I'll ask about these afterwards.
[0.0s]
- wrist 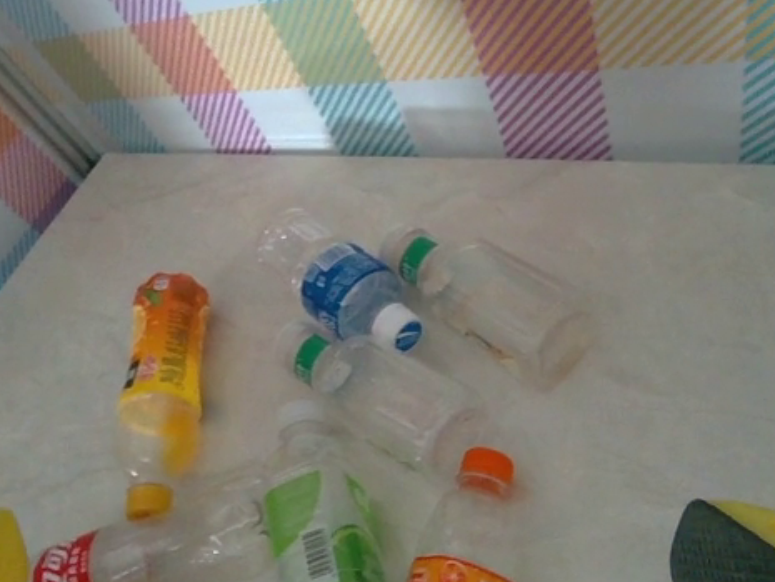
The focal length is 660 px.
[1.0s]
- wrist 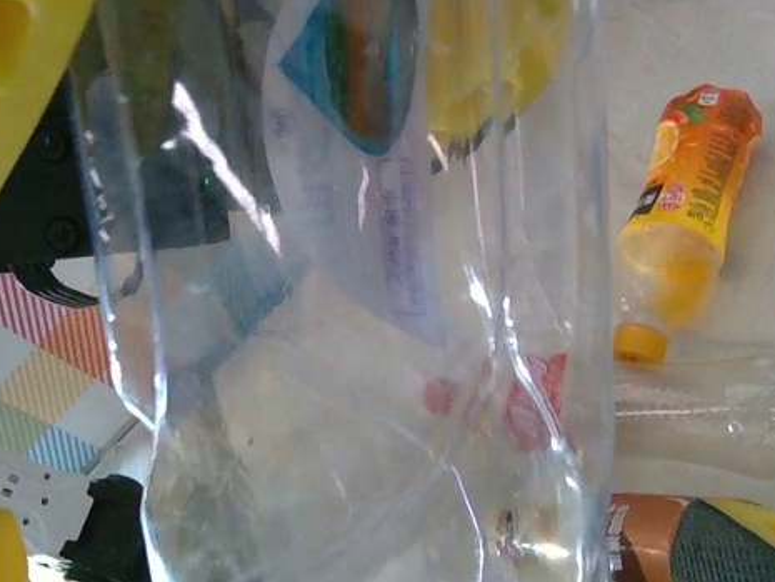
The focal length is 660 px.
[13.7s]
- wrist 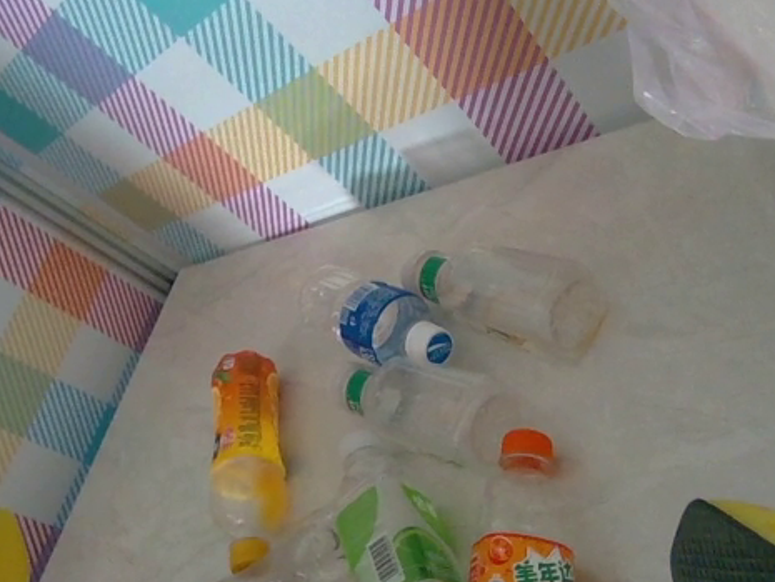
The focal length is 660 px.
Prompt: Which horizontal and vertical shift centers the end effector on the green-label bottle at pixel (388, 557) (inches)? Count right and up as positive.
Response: 1.0, -9.2

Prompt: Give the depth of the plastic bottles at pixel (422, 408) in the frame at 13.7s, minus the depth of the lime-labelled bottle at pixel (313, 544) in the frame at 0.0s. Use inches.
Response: 2.8

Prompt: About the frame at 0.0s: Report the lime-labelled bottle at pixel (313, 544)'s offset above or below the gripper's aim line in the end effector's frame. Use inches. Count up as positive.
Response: -8.3

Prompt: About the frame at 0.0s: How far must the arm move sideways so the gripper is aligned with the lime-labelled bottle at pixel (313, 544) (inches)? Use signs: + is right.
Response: -0.6

